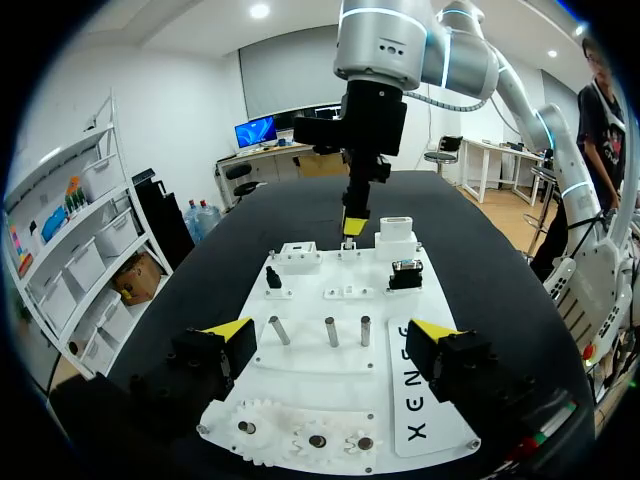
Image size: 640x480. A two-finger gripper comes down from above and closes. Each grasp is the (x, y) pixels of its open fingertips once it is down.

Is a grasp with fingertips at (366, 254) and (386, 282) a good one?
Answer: No

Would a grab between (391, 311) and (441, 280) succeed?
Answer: No

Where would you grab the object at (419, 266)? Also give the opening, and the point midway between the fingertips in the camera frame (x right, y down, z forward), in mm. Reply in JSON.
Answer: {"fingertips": [[375, 292], [431, 273]], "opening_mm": 79, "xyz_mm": [90, 45, 237]}

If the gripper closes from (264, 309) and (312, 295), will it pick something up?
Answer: No

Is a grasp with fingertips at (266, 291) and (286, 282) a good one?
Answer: Yes

